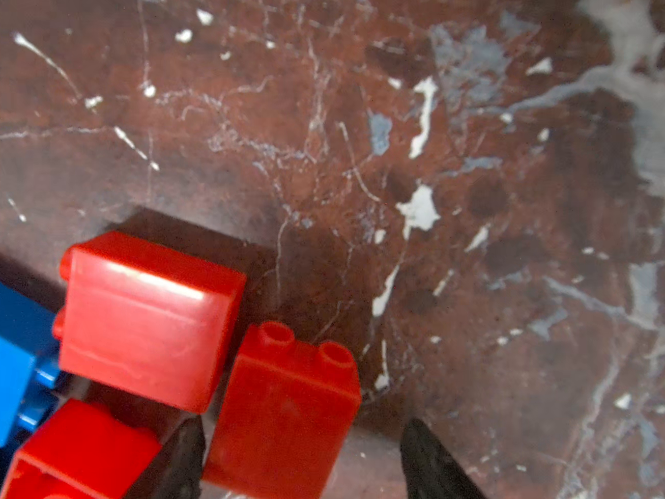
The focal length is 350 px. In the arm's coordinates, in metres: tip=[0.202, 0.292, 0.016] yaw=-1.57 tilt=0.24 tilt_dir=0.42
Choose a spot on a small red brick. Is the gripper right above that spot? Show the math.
Small red brick: pixel (287, 400)
Where the gripper would land: (294, 434)
Gap right in the picture ≈ 0.000 m
Gap up in the picture ≈ 0.017 m
Picture right, in the arm's axes = (cos(yaw), sin(yaw)) = (cos(-1.57), sin(-1.57)) = (0.001, -1.000)
Picture up, in the arm's axes = (-sin(yaw), cos(yaw)) = (1.000, 0.001)
Move = gap right × picture right + gap up × picture up = 0.000 × (0.001, -1.000) + 0.017 × (1.000, 0.001) = (0.017, 0.000) m
Target = tip + move = (0.202, 0.292) + (0.017, 0.000) = (0.219, 0.292) m
Length of the move = √(0.017² + 0.000²) = 0.017 m
Lined up (within 0.02 m)? 0.017 < 0.02, so yes
